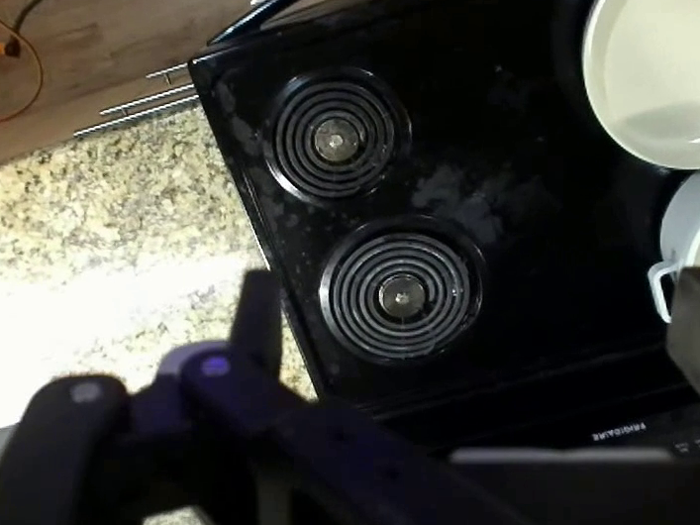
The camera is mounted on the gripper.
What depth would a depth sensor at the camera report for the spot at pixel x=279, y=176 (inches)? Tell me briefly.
Depth: 35.7 in.
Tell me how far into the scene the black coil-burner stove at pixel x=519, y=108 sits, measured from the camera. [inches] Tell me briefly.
Approximately 34.7 in.
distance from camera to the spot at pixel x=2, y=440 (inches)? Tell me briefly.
Maybe 49.8 in.
